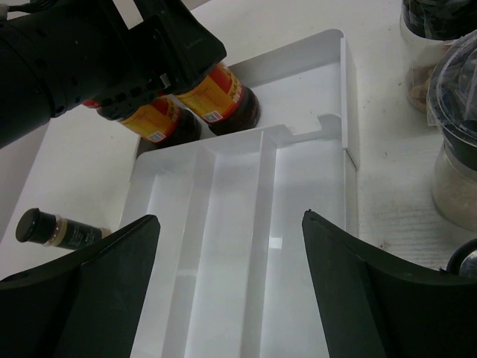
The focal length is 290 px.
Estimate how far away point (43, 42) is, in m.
0.160
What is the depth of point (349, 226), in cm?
22.1
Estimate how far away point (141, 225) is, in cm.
12.6
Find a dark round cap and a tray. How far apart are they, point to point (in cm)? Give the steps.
Dark round cap: pixel (35, 227), depth ≈ 33.2 cm
Tray: pixel (231, 294), depth ≈ 27.7 cm
Difference across the image ≈ 23.2 cm
Depth difference = 33.2 - 27.7 = 5.5 cm
Total distance = √(difference across the image² + depth difference²) = √(23.2² + 5.5²) = 23.8 cm
